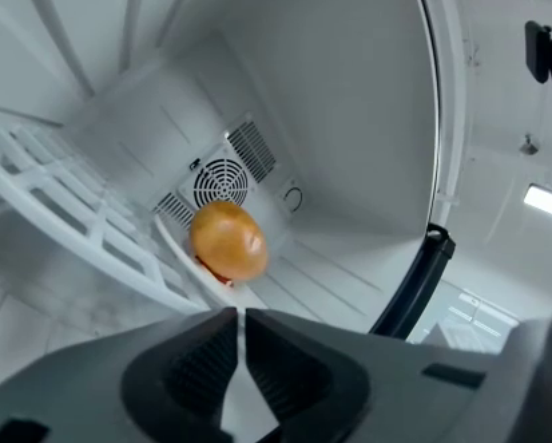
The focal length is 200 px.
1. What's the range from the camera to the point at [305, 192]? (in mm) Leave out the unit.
373
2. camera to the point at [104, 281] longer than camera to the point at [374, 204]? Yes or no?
no
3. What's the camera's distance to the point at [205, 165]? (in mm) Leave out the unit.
232
